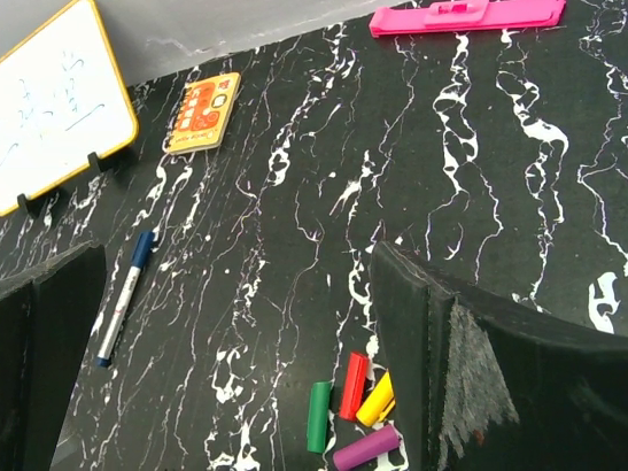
Q1. Which piece, right or left, would the blue cap near (144, 244) land in if the picture were sliced top to bottom at a point between the red cap near (358, 362) and the blue cap near (144, 244)?
A1. left

Q2. After mirroring the image top-to-bottom, which would appear higher, the red cap near (358, 362) or the blue cap near (144, 244)?
A2. the red cap

Q3. Hit the blue cap near (144, 244) from its right side, as seen in the image: would it move toward the picture's middle?
A3. no

Q4. If someone crossed the red cap near (358, 362) over to the gripper's opposite side, would it move left or right as seen by the camera?
A4. left

Q5. Pulled directly away from the camera, would the green cap near (320, 390) lead the way ahead of the blue cap near (144, 244)?
A5. no

Q6. If the picture loses rows of pixels from its bottom, does the blue cap near (144, 244) outlast the green cap near (320, 390)?
A6. yes

